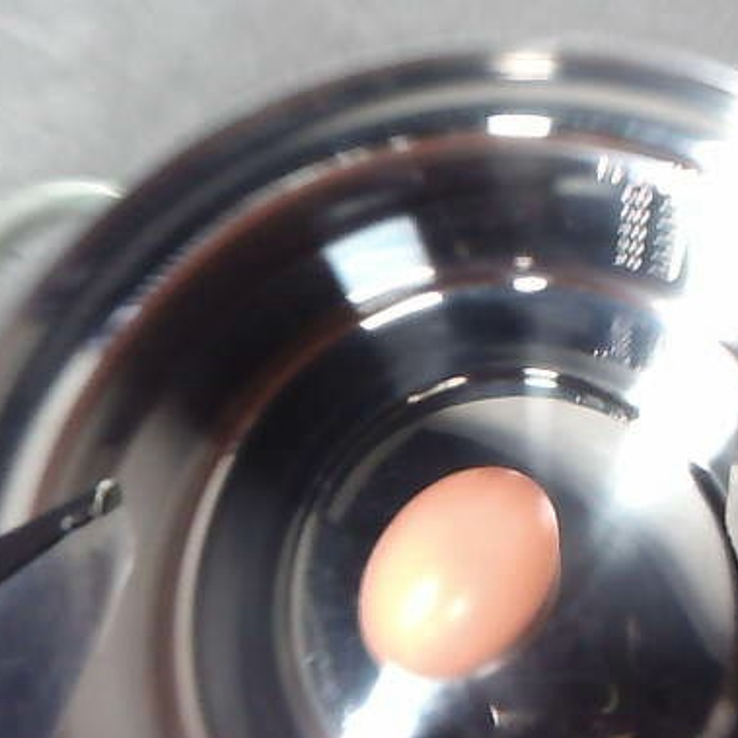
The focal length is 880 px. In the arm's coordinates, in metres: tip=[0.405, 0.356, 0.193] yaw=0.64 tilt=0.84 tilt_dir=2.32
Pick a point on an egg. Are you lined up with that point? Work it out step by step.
Egg: pixel (460, 571)
Spot straight below the gripper: (473, 602)
Offset right in the picture ≈ -0.003 m
Offset up in the picture ≈ 0.007 m
Picture right, in the arm's axes = (cos(yaw), sin(yaw)) = (cos(0.64), sin(0.64)) = (0.802, 0.597)
Picture up, in the arm's axes = (-sin(yaw), cos(yaw)) = (-0.597, 0.802)
Move = offset right * picture right + offset up * picture up = -0.003 * (0.802, 0.597) + 0.007 * (-0.597, 0.802) = (-0.007, 0.004) m
Target = tip + move = (0.405, 0.356) + (-0.007, 0.004) = (0.398, 0.360) m
Length of the move = sqrt((-0.007)^2 + 0.004^2) = 0.008 m
Lined up (within 0.02 m)? 0.008 < 0.02, so yes
